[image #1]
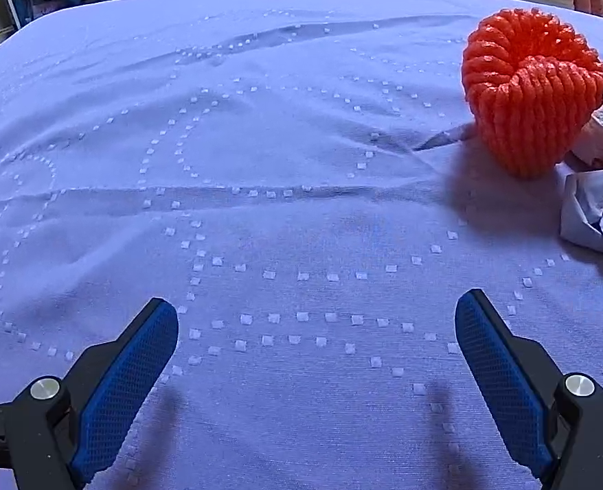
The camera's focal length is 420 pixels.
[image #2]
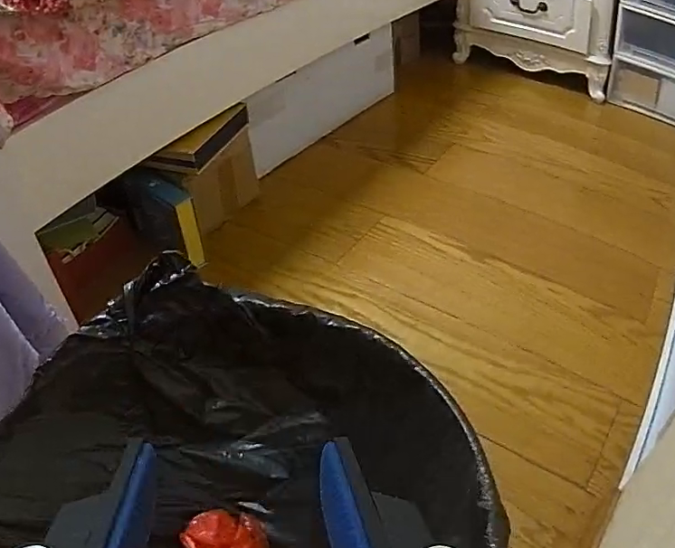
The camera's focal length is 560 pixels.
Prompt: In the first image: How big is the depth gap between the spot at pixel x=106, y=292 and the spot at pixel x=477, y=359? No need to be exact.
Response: 5 cm

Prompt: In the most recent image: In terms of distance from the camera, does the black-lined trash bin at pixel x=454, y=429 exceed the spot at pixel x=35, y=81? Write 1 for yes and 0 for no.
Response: 0

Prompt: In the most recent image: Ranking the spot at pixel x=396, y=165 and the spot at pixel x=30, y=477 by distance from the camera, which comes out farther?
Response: the spot at pixel x=396, y=165

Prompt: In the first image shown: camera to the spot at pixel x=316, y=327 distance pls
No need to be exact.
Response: 14 cm

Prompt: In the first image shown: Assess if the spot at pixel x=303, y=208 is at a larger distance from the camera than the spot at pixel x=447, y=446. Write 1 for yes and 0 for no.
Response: 1

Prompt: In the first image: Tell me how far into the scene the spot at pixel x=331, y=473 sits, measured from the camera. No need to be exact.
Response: 11 cm

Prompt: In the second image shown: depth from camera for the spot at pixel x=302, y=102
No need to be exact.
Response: 129 cm

